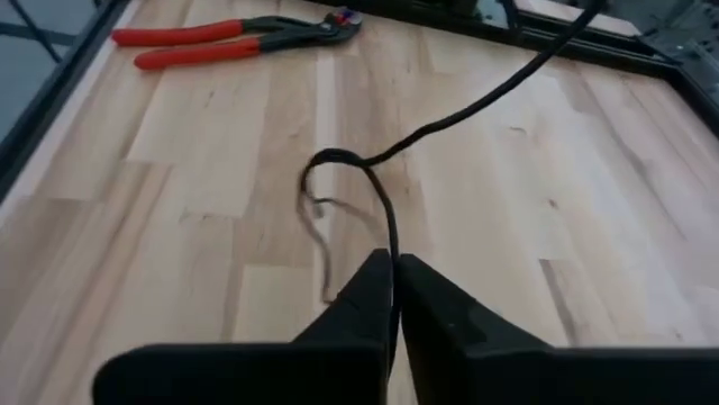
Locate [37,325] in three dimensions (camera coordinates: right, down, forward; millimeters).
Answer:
(-163, 61, 182)

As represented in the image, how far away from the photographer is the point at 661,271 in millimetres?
311

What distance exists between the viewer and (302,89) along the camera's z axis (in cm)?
33.5

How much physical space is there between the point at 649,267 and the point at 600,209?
0.202 feet

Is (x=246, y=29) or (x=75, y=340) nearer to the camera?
(x=75, y=340)

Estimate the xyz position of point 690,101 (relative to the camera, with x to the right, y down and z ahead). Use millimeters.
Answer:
(473, -148, 518)

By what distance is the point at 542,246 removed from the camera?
0.967ft

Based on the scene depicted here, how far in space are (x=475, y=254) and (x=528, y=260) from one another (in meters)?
0.045

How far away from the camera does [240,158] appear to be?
272mm

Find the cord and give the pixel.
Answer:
(451,118)

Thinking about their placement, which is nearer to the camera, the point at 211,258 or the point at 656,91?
the point at 211,258

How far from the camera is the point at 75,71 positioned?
11.10 inches

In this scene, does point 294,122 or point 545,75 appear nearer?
point 294,122

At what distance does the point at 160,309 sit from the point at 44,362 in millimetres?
52

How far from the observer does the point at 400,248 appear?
10.29 inches

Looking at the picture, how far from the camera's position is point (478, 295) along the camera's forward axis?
0.254m

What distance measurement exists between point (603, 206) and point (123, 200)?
39.9 cm

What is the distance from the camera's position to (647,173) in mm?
393
